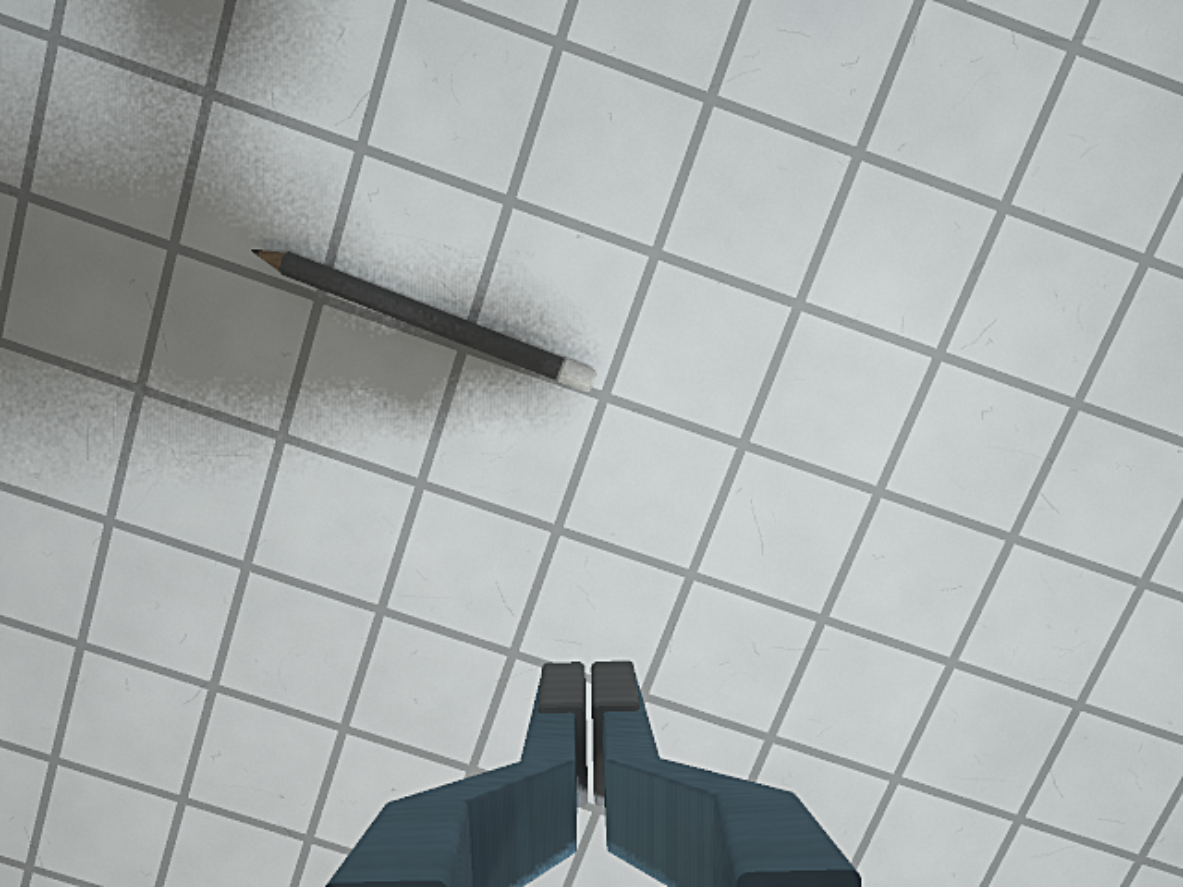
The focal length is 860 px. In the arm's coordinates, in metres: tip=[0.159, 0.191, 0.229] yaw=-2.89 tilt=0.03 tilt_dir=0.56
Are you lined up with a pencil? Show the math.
Pencil: pixel (429, 318)
Spot straight below the gripper: (599, 461)
Offset right in the picture ≈ -0.060 m
Offset up in the picture ≈ 0.056 m
Picture right, in the arm's axes = (cos(yaw), sin(yaw)) = (cos(-2.89), sin(-2.89)) = (-0.969, -0.249)
Picture up, in the arm's axes = (-sin(yaw), cos(yaw)) = (0.249, -0.969)
Move = offset right × picture right + offset up × picture up = -0.060 × (-0.969, -0.249) + 0.056 × (0.249, -0.969) = (0.072, -0.039) m
Goal = tip + move = (0.159, 0.191) + (0.072, -0.039) = (0.231, 0.152) m
Distance to move = √(0.072² + (-0.039)²) = 0.082 m
Lined up (within 0.02 m)? 0.082 ≥ 0.02, so no
